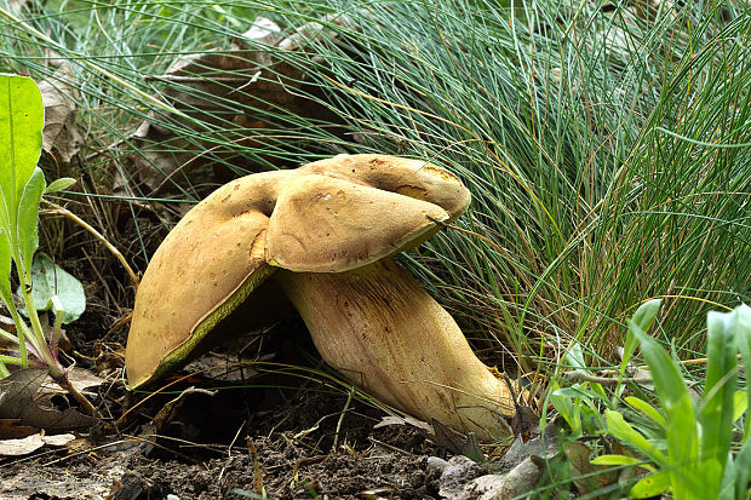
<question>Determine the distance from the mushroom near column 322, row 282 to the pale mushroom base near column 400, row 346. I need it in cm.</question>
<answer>That's roughly 3.9 centimeters.</answer>
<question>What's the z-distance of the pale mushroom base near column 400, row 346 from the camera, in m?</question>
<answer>Its depth is about 0.395 meters.</answer>
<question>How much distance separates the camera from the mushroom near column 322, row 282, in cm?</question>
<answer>Its depth is about 40.4 centimeters.</answer>
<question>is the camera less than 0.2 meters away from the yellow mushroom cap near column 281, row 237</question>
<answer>No.</answer>
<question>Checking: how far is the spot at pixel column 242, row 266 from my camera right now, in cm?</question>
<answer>Close to 37.8 centimeters.</answer>
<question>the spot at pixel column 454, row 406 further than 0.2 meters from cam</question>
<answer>Yes.</answer>
